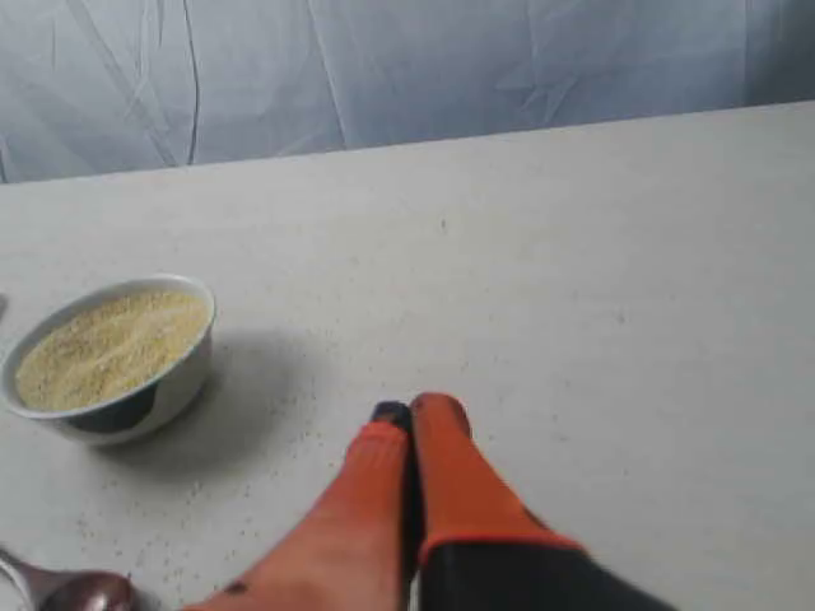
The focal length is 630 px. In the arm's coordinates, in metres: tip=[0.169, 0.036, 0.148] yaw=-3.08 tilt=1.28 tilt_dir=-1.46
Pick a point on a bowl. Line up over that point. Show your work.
Bowl: pixel (112, 358)
Where the gripper would land: below the image
Error right in the image ≈ -0.198 m
Error up in the image ≈ 0.202 m
Image right, in the arm's axes = (cos(yaw), sin(yaw)) = (cos(-3.08), sin(-3.08)) = (-0.998, -0.062)
Image up, in the arm's axes = (-sin(yaw), cos(yaw)) = (0.062, -0.998)
Move = error right · image right + error up · image up = -0.198 · (-0.998, -0.062) + 0.202 · (0.062, -0.998) = (0.210, -0.189) m
Target = tip + move = (0.169, 0.036) + (0.210, -0.189) = (0.379, -0.153) m
Length of the move = √(0.210² + (-0.189)²) = 0.283 m
Lined up before moving (within 0.02 m)? 0.283 ≥ 0.02, so no
